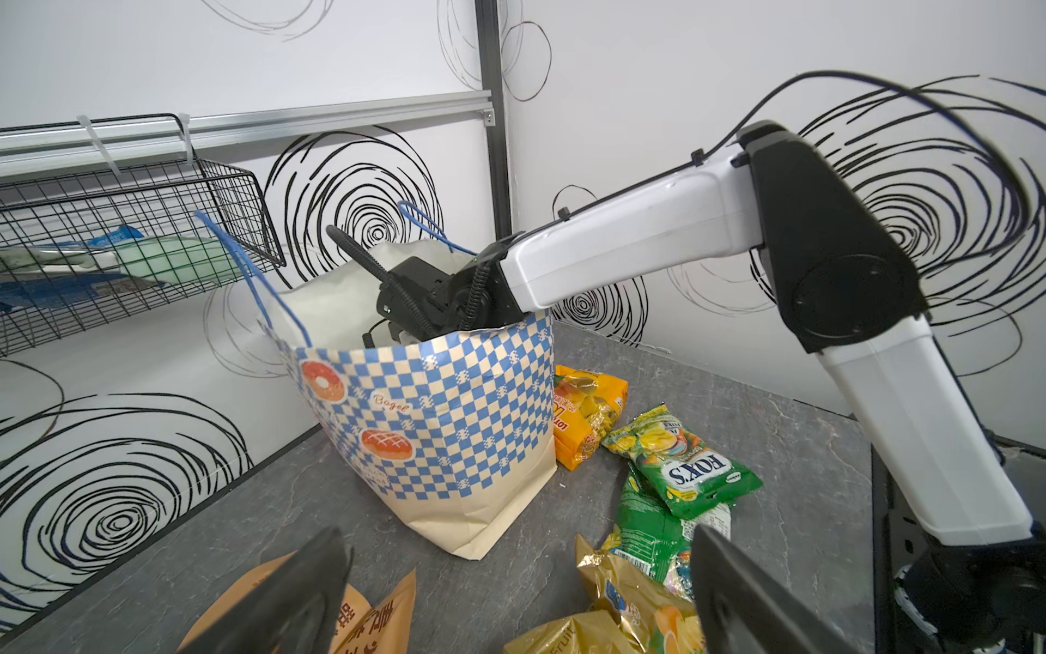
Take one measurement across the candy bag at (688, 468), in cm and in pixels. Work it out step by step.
Real size ≈ 14.9 cm
Edge pixels: (637, 416), (721, 502)
Size in pixels = √((721 − 637)² + (502 − 416)²) = 120 px
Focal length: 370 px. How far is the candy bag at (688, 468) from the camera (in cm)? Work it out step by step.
Depth = focal length × real size / size in pixels = 370 × 14.9 / 120 = 45.9 cm
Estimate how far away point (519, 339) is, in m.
0.318
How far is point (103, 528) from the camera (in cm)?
45.9
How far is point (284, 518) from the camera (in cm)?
47.8
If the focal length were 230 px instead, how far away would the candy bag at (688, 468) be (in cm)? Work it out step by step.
Depth = focal length × real size / size in pixels = 230 × 14.9 / 120 = 28.6 cm
